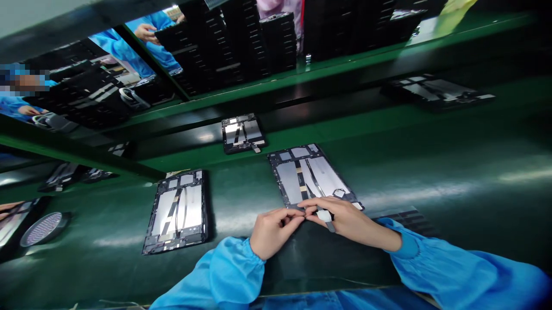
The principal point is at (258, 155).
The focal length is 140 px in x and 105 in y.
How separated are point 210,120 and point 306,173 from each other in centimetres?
60.7

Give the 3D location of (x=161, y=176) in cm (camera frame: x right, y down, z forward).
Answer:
(-34.5, 9.8, 48.9)

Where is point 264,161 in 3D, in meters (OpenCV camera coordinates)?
(0.018, 0.024, 0.438)

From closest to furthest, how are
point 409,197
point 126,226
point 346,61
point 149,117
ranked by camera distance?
point 409,197, point 126,226, point 346,61, point 149,117

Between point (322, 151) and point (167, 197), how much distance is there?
18.88 inches

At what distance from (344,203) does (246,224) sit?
0.225 metres

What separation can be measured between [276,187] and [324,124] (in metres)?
0.344

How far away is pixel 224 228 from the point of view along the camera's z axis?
13.12 inches

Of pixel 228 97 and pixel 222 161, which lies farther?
pixel 228 97

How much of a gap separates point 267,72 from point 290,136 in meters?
0.654

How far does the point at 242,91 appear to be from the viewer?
81.9 cm

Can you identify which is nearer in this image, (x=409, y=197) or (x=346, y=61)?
(x=409, y=197)

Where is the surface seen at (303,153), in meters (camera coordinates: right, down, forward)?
(0.131, -0.011, 0.396)

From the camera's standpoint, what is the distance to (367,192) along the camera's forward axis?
32.1 centimetres

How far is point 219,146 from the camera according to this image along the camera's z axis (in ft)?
1.844

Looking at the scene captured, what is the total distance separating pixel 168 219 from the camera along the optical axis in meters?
0.358

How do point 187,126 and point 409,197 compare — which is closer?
point 409,197

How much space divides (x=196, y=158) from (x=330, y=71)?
34.96 inches

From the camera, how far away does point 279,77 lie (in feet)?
2.663

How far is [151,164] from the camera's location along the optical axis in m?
0.552

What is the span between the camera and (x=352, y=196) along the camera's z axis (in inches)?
11.64

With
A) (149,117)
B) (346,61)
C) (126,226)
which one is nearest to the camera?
(126,226)

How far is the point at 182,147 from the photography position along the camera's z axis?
24.47 inches
